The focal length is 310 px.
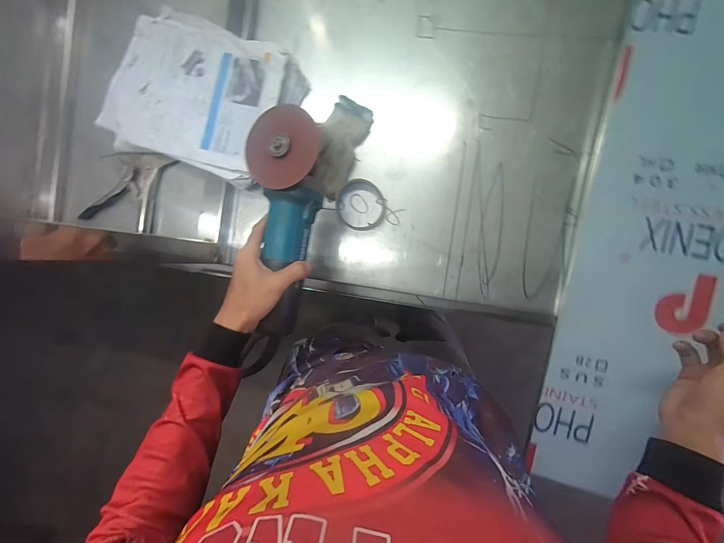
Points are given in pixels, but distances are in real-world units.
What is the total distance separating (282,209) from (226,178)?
0.655 feet

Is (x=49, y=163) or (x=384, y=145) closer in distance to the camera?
(x=384, y=145)

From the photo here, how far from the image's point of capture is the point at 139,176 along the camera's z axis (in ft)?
1.876

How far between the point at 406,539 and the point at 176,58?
73.6 cm

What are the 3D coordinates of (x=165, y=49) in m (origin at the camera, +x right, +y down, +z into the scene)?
(-0.348, -0.394, 0.553)

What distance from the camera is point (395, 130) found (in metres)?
0.534

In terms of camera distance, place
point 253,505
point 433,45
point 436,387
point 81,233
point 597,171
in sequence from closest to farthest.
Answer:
point 253,505
point 436,387
point 81,233
point 597,171
point 433,45

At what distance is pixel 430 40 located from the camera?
52.4 cm

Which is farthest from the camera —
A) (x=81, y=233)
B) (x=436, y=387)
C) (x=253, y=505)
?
(x=81, y=233)

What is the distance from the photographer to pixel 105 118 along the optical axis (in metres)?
0.561

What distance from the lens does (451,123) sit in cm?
51.9

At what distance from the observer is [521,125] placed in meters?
0.503

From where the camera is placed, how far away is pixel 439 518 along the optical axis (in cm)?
16.3

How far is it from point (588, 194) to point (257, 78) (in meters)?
0.562

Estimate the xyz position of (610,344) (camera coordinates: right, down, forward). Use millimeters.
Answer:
(374, 109, 469)

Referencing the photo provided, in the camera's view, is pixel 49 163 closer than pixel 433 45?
No

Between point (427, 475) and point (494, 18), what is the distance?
64.5cm

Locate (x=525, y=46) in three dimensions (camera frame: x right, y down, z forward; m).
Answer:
(0.262, -0.361, 0.501)

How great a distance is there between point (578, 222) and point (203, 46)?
2.267 ft

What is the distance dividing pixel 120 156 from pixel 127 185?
2.09 inches

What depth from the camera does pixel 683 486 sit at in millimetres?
321

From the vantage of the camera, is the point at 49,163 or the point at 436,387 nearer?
the point at 436,387

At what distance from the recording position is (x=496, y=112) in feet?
1.670
